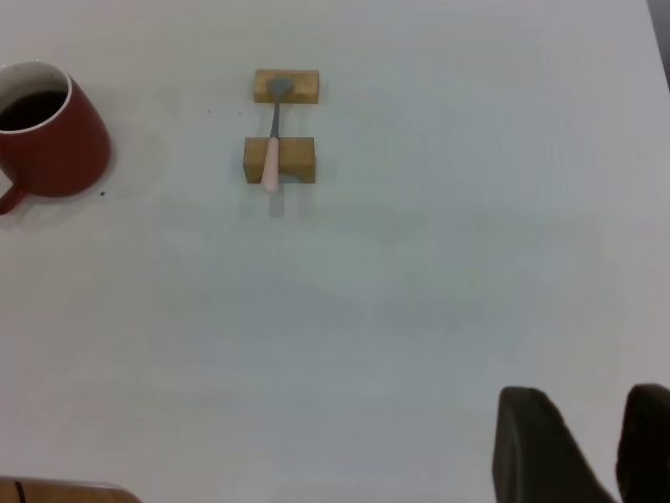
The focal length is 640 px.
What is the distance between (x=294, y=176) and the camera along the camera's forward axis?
22.60 inches

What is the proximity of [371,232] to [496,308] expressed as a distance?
12.2 centimetres

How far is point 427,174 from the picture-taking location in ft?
1.90

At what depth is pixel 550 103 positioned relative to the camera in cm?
62.2

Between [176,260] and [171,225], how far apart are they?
35mm

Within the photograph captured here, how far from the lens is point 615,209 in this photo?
0.56m

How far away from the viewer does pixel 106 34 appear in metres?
0.66

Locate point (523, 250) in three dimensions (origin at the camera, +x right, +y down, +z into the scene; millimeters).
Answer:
(164, -5, 541)

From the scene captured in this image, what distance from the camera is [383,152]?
1.933 ft

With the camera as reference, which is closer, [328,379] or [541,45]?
[328,379]

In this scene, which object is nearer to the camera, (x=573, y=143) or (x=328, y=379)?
(x=328, y=379)

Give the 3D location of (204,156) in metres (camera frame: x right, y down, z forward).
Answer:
(-0.114, -0.092, 0.583)

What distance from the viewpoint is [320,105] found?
61.6 centimetres

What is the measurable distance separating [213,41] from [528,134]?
327mm

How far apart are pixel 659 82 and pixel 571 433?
379 millimetres

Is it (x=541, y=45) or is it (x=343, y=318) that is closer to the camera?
(x=343, y=318)

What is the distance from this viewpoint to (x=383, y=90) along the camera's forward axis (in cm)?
62.6

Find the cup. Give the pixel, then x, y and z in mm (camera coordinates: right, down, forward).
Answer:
(47, 141), at (-215, -88, 490)
